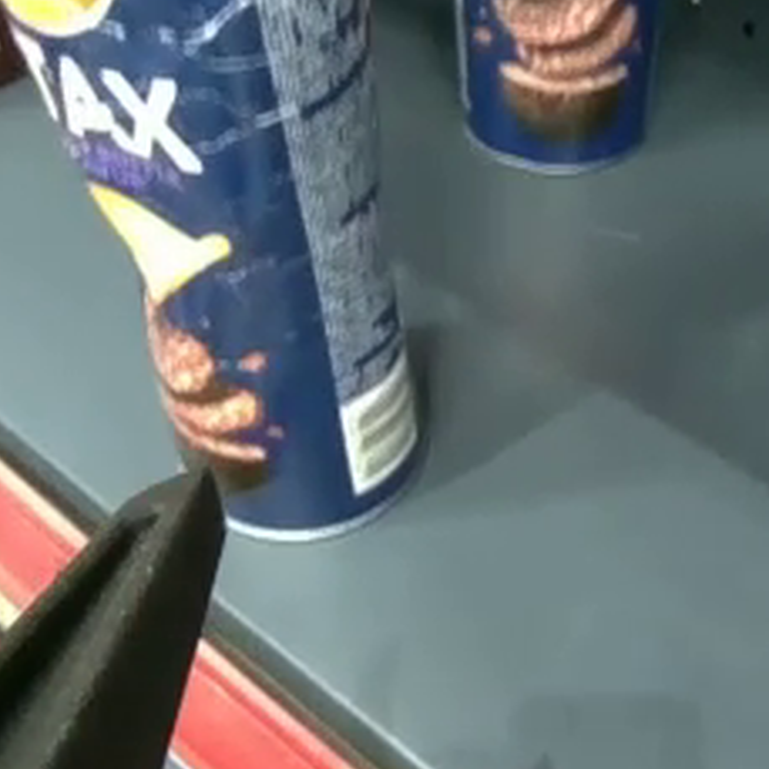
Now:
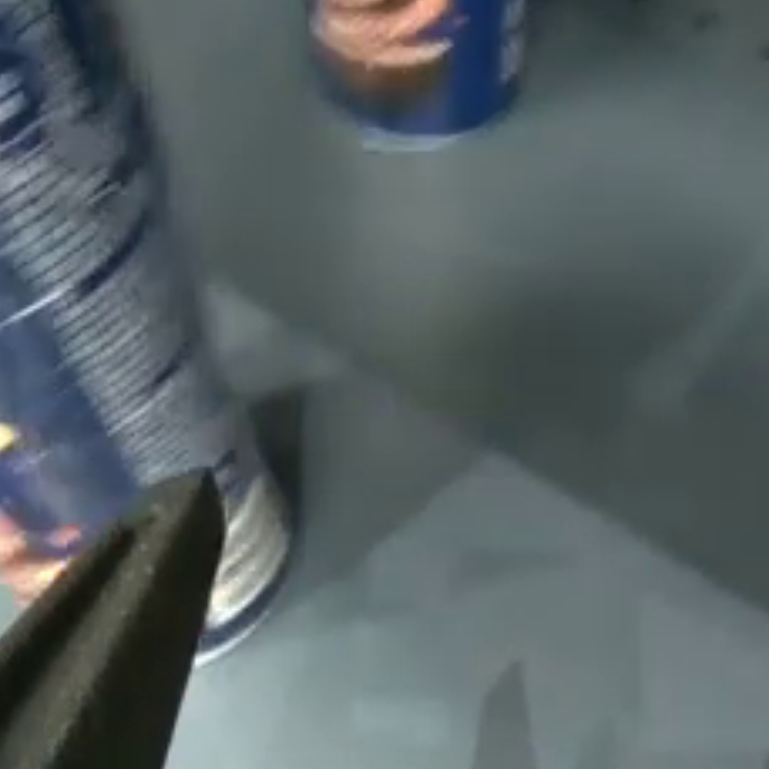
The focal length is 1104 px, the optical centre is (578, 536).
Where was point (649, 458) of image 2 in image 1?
[739, 399]
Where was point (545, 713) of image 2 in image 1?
[637, 596]
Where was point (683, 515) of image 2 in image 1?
[768, 446]
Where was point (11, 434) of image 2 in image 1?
[232, 242]
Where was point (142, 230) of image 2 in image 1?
[354, 76]
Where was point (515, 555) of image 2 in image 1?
[616, 469]
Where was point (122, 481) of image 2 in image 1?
[306, 309]
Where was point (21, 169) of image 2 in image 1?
out of view
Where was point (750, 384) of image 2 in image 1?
out of view
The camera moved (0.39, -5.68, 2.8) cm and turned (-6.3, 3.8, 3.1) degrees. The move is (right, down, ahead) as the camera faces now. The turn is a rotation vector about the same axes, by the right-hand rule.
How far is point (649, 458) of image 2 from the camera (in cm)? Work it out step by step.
Match in image 1: (739, 399)
Lens distortion: small
With the camera's turn undone = (739, 399) rotated by (6.3, -3.8, -3.1) degrees = (656, 268)
Parallax in y = 268 - 458 = -190 px
Pixels from centre = 268 - 536 = -268 px
Depth = (focal length * move down - pixels from centre * move ahead) / parallax = (1104 * (-5.68) - (-268) * 2.8) / (-190) = (-6270.72 - (-750.4)) / (-190) = -5520.32 / (-190) = 29.1 cm
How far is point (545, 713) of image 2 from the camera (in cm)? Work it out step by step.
Match in image 1: (637, 596)
Lens distortion: small
With the camera's turn undone = (637, 596) rotated by (6.3, -3.8, -3.1) degrees = (564, 473)
Parallax in y = 473 - 713 = -240 px
Pixels from centre = 473 - 536 = -63 px
Depth = (focal length * move down - pixels from centre * move ahead) / parallax = (1104 * (-5.68) - (-63) * 2.8) / (-240) = (-6270.72 - (-176.4)) / (-240) = -6094.32 / (-240) = 25.4 cm
